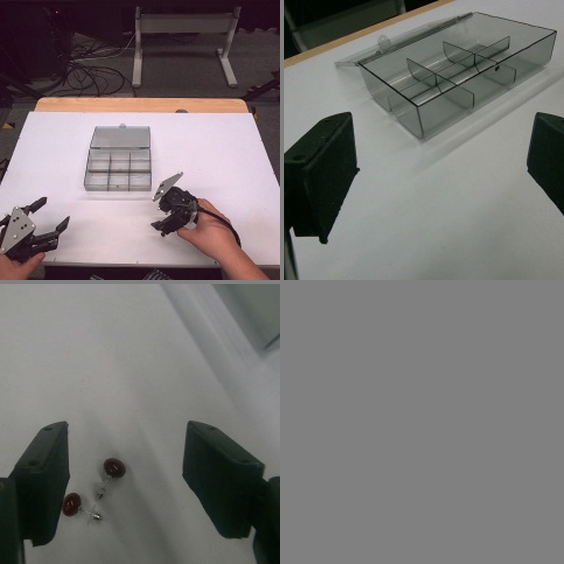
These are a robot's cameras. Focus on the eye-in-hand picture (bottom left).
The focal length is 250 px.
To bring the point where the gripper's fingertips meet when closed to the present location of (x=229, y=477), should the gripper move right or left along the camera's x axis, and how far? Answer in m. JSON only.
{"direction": "right", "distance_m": 0.033}

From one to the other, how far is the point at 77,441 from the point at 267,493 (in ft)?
0.297

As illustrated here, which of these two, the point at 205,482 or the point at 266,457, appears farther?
the point at 266,457

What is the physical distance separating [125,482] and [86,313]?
0.327 feet

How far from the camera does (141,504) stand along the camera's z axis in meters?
0.129

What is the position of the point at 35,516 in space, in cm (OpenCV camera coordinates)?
(-2.8, 2.5, 6.4)

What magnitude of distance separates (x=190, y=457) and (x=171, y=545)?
57 mm

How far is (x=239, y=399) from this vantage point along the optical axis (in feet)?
0.471

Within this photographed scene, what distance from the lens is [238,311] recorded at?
0.484ft

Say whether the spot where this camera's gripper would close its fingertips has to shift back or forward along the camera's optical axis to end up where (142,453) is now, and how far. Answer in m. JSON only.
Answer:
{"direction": "forward", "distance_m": 0.022}

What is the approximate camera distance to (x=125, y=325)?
14.7 centimetres

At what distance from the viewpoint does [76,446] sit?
0.431ft

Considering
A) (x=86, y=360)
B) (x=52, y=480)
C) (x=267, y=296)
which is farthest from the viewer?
(x=86, y=360)

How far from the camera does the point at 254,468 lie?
0.071 m

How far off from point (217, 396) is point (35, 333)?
0.109 metres

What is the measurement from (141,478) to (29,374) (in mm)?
85

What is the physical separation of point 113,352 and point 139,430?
0.047 metres

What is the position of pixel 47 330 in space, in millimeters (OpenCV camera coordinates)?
(-54, -55, 143)

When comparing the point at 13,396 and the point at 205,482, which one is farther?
the point at 13,396

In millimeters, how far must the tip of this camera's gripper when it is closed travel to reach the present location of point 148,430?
28

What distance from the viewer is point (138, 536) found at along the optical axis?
12.6 centimetres

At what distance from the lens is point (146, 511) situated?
0.421 ft

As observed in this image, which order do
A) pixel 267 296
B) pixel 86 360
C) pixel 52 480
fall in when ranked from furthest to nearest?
pixel 86 360 → pixel 267 296 → pixel 52 480

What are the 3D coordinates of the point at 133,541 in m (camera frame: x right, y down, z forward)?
(-0.003, 0.058, 0.125)

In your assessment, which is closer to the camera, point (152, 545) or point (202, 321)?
point (152, 545)

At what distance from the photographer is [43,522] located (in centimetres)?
6.5

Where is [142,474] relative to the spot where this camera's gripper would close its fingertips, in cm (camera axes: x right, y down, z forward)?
(1.0, 2.0, 1.9)
